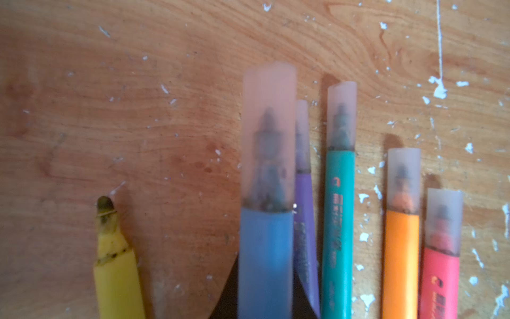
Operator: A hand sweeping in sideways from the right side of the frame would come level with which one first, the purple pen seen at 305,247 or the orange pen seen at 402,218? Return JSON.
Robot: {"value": "the orange pen"}
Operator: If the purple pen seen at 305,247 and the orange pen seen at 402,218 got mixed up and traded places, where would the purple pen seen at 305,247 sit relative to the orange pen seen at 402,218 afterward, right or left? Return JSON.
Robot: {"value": "right"}
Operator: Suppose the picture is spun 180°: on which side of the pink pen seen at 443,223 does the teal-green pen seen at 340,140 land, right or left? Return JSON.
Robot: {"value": "right"}
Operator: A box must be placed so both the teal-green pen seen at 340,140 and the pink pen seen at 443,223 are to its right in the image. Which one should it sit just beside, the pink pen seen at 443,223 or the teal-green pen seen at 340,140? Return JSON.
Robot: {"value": "the teal-green pen"}
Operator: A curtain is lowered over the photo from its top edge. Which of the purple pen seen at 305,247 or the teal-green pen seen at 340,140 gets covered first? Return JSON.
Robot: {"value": "the teal-green pen"}
